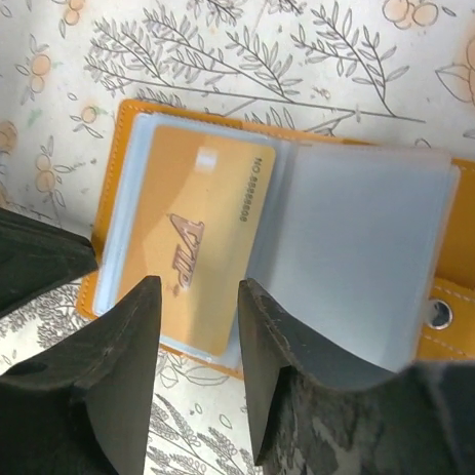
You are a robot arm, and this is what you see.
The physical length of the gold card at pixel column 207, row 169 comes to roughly 3.3in.
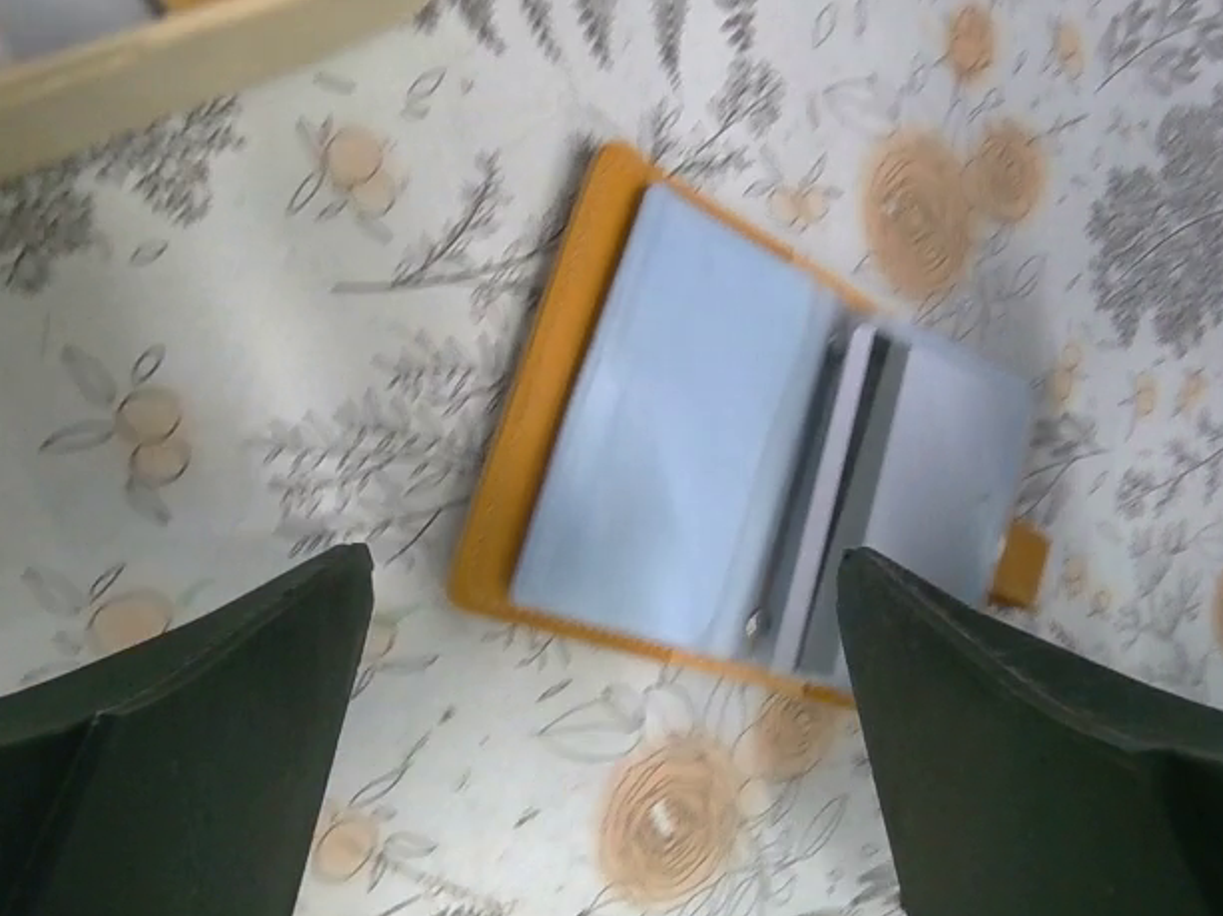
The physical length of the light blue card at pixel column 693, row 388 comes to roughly 3.7in.
